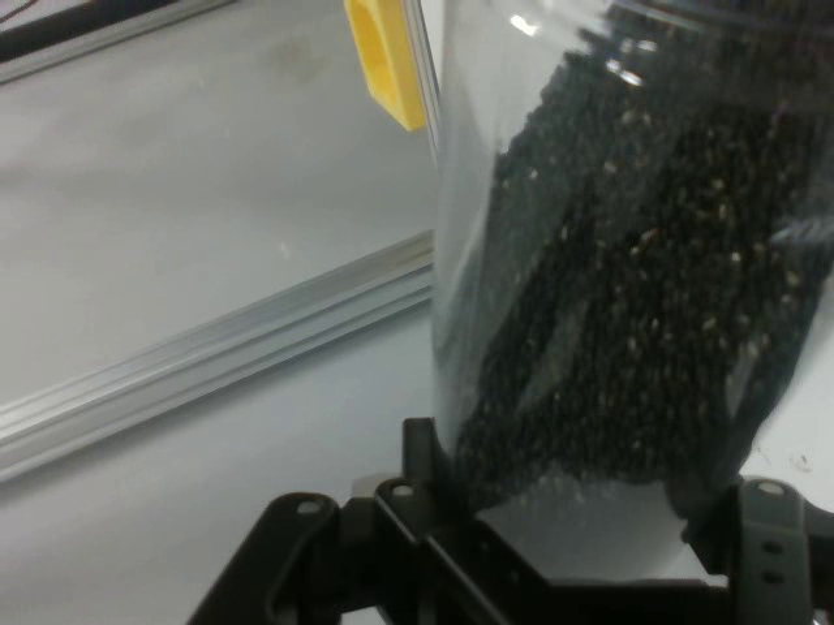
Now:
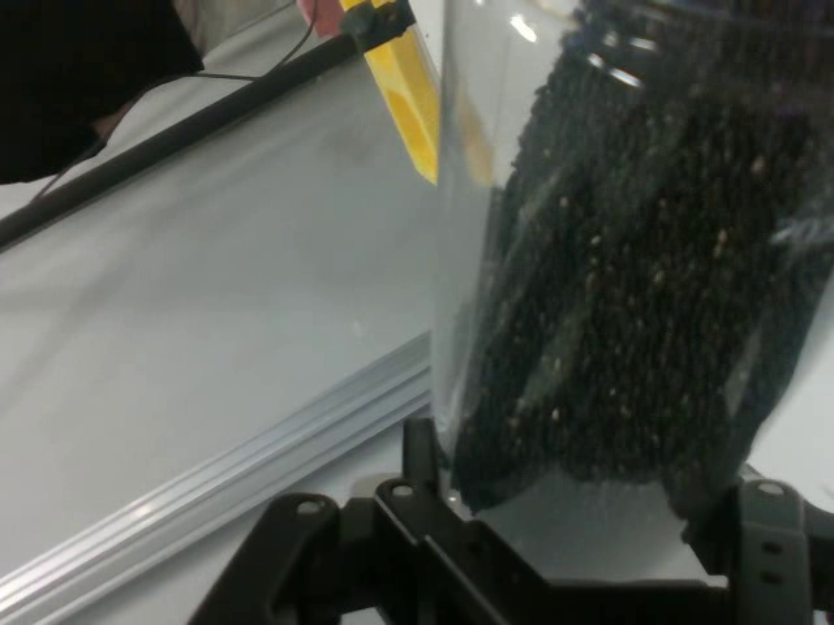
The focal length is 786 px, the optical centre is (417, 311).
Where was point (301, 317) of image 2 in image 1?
[225, 228]
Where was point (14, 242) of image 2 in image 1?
out of view
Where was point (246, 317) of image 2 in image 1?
[166, 220]
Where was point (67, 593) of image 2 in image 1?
out of view
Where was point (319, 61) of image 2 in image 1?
out of view
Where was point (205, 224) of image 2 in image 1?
[130, 119]
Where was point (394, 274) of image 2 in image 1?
[327, 198]
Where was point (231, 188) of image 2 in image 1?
[162, 85]
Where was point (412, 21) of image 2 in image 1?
out of view
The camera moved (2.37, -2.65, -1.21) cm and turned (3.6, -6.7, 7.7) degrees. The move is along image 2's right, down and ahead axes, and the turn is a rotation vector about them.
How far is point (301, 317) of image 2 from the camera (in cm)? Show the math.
Match in image 1: (225, 228)
Lens distortion: small
Corrected for the turn = (225, 228) rotated by (-3.6, 6.7, -7.7) degrees = (315, 299)
Shift in y = 299 − 317 = -18 px
Pixels from centre = 299 − 311 = -12 px
Depth = (focal length × move down − pixels from centre × move ahead) ÷ shift = (786 × (-2.65) − (-12) × (-1.21)) ÷ (-18) = (-2082.9 − 14.52) ÷ (-18) = -2097.42 ÷ (-18) = 116.5 cm
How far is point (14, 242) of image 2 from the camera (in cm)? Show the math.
Match in image 1: out of view, so can't triangulate
Depth by eye ≈ 153.9 cm
